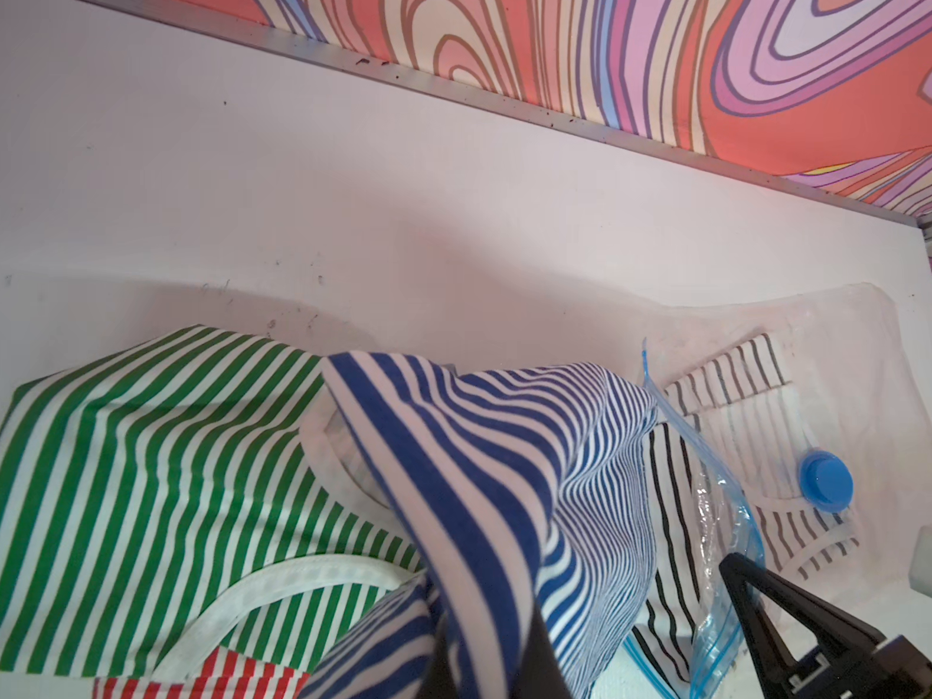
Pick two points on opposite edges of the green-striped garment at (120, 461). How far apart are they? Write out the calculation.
Actual size ≈ 12.7 cm
Opposite edges: (83, 366), (185, 626)
Apparent size = sqrt((185 - 83)^2 + (626 - 366)^2) = 279 px
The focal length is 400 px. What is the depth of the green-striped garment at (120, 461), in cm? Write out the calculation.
Distance from the camera = focal length * actual size / apparent size = 400 * 12.7 / 279 = 18.2 cm
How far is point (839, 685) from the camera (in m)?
0.210
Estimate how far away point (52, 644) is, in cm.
17.6
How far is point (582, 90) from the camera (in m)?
0.383
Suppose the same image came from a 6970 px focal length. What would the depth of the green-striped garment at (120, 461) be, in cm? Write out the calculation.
Distance from the camera = focal length * actual size / apparent size = 6970 * 12.7 / 279 = 317.3 cm
